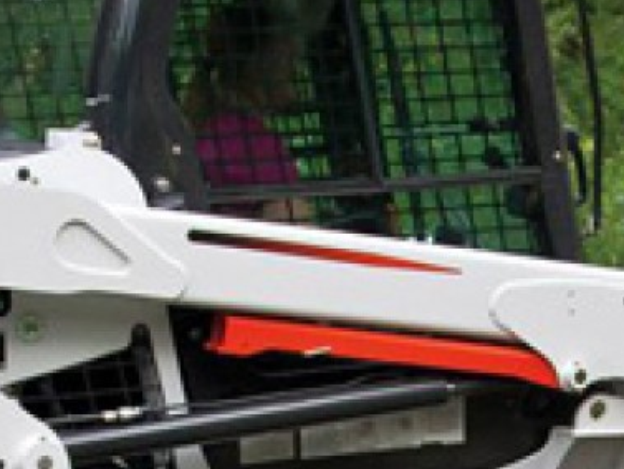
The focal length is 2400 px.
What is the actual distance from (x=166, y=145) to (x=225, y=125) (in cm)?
19

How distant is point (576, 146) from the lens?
220 inches

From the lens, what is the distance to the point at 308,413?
16.2ft

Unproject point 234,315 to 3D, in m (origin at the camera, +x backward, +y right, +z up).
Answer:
(-4.85, -0.16, -0.16)

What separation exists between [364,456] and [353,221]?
0.51m

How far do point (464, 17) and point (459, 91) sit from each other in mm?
167

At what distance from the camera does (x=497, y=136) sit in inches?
215

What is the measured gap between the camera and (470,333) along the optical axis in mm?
5110

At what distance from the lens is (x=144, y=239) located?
4.70 meters

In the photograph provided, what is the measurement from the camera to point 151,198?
195 inches

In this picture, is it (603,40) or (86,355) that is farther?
(603,40)

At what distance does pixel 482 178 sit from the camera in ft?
17.8

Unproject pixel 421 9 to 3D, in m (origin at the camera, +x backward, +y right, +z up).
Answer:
(-5.36, 0.24, 0.50)

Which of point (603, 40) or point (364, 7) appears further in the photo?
point (603, 40)

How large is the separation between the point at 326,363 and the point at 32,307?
72 cm

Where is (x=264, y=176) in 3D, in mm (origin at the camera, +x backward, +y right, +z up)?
(-5158, -103, 124)

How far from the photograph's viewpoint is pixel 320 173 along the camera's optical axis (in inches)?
206

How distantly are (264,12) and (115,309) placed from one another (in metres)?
0.79

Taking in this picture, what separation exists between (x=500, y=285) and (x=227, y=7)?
828 mm

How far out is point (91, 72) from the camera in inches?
198
